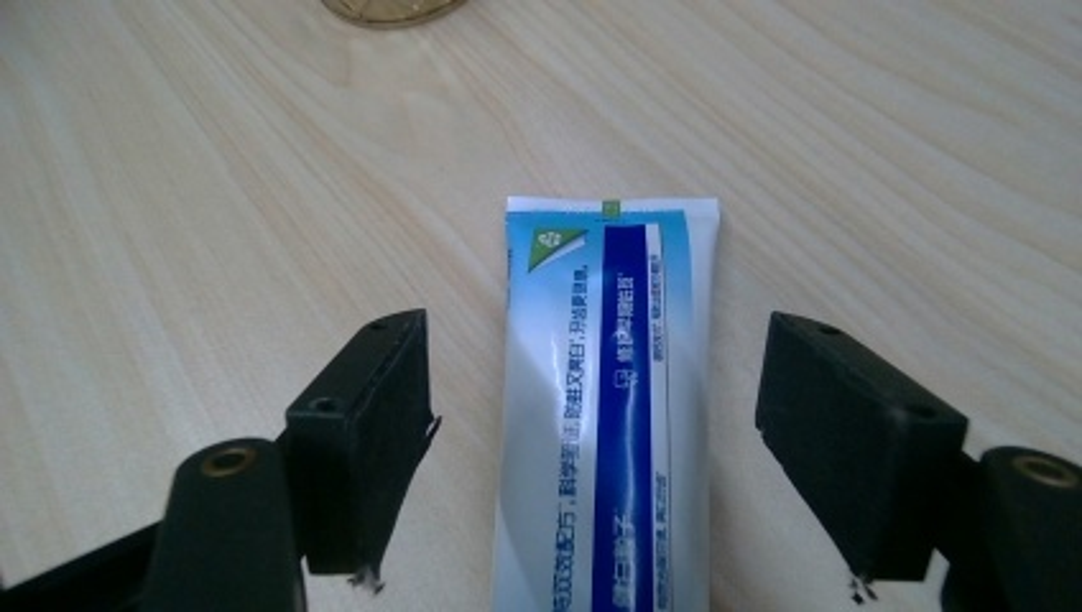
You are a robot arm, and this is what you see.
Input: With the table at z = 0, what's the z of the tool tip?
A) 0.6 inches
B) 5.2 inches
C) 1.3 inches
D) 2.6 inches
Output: C
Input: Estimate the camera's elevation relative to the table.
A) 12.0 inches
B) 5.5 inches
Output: B
